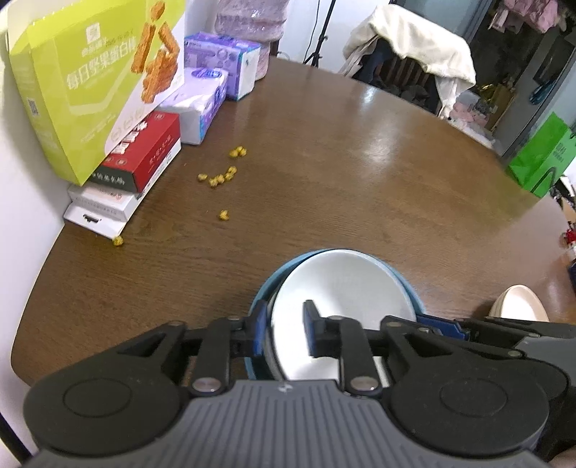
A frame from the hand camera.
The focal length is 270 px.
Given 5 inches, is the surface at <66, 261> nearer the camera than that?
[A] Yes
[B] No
B

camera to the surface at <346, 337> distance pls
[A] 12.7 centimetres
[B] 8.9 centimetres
B

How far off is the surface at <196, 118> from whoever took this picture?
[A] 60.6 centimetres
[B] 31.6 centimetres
B

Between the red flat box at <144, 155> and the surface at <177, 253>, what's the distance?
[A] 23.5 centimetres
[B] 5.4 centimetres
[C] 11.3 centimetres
C

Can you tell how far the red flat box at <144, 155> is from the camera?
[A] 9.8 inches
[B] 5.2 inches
A

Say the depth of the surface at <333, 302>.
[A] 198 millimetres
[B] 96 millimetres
A

